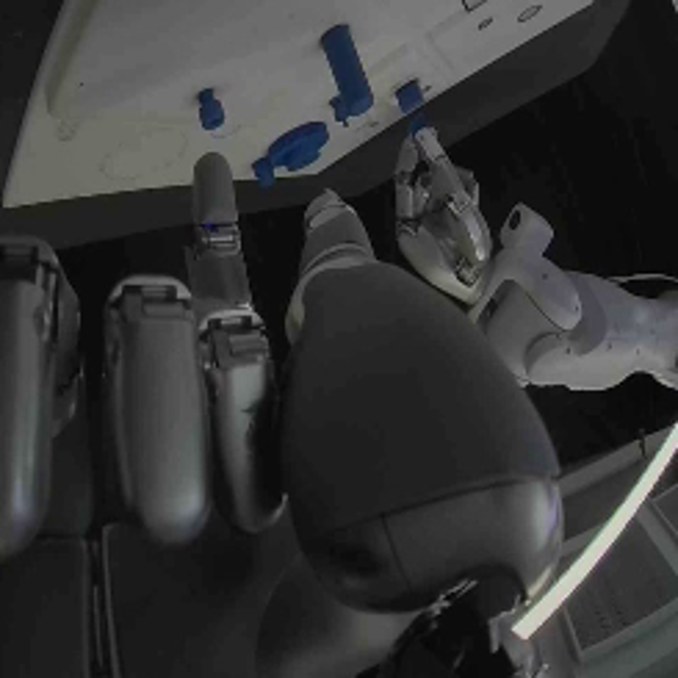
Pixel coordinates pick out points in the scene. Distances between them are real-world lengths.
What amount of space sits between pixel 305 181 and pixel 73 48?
0.429 meters

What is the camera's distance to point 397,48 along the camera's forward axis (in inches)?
9.06

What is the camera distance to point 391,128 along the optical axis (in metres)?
0.436

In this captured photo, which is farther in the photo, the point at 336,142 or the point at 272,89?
the point at 336,142

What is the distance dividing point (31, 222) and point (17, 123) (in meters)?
0.121

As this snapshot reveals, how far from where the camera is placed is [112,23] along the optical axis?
0.092m

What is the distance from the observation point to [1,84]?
0.102m

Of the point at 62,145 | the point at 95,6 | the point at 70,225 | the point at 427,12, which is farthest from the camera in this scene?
the point at 70,225

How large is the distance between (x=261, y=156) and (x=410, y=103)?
0.145 metres

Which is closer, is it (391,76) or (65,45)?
(65,45)

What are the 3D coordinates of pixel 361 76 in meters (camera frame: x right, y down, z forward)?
(0.013, -0.105, 0.168)

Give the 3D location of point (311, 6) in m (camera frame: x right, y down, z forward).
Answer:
(-0.010, -0.118, 0.138)

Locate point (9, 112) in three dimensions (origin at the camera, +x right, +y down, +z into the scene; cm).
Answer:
(-15.7, -8.2, 11.8)

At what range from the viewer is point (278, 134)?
0.966 feet

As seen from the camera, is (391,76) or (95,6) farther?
(391,76)

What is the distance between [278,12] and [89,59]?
0.081 metres

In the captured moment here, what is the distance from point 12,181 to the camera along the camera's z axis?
15.8 centimetres

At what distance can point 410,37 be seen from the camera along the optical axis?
0.224m

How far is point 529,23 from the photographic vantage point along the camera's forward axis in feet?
0.865

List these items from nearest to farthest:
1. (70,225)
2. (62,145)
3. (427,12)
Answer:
(62,145) < (427,12) < (70,225)

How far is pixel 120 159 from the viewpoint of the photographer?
0.207 metres

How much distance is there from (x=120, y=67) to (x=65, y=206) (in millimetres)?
172

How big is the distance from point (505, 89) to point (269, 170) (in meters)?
0.395
